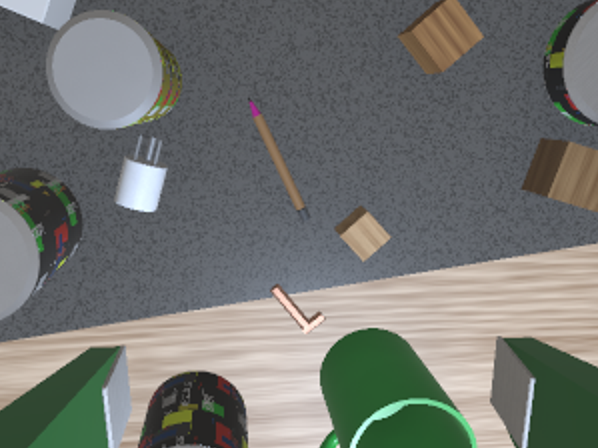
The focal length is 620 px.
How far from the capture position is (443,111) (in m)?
0.437

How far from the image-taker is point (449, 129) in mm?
440

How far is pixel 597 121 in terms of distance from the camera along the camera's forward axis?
0.417 meters

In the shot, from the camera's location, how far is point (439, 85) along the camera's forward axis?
43.3 centimetres

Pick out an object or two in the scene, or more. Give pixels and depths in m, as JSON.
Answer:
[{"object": "mug", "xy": [399, 437], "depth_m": 0.444}, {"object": "charger", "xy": [141, 179], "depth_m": 0.386}, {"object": "can", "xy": [111, 71], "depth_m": 0.279}, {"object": "block", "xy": [363, 233], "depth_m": 0.421}, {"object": "hex key", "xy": [297, 311], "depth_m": 0.445}, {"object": "pen", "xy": [279, 163], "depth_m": 0.423}]

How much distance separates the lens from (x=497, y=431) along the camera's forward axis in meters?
0.491

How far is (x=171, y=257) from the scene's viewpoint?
434 mm

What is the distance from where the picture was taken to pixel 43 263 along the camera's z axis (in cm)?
32.6
